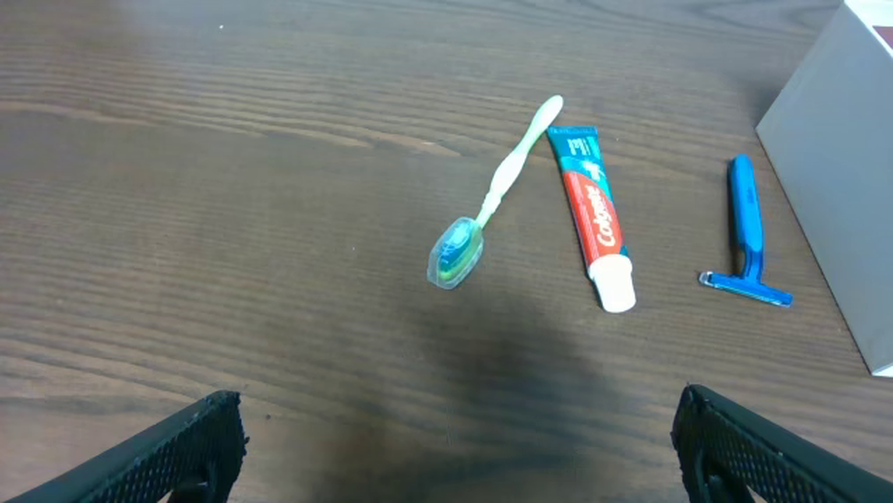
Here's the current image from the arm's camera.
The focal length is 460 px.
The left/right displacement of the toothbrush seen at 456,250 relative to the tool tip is 4 mm right.
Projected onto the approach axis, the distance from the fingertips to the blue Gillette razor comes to 133 mm.
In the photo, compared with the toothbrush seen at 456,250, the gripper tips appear lower.
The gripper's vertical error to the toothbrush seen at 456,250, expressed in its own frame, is 30 mm down.
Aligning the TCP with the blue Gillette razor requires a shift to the right.
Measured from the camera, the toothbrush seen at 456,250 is 234 mm away.
